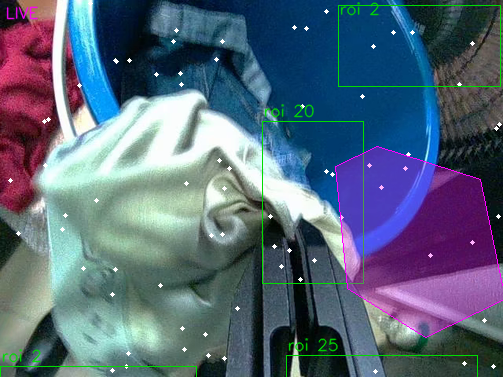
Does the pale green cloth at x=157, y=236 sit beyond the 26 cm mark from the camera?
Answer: no
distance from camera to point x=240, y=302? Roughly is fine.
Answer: 8 cm
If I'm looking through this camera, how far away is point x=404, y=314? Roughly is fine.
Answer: 70 cm
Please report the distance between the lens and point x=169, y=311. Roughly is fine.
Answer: 12 cm
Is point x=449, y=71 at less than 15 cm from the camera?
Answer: no
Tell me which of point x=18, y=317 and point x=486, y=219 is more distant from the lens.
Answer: point x=18, y=317
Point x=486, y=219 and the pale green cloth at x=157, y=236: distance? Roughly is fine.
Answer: 39 cm
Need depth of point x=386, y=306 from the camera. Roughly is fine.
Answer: 73 cm
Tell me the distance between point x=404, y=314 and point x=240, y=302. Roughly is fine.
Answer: 76 cm
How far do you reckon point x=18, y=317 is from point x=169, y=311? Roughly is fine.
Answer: 68 cm
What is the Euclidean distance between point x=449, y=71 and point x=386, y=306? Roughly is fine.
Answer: 58 cm
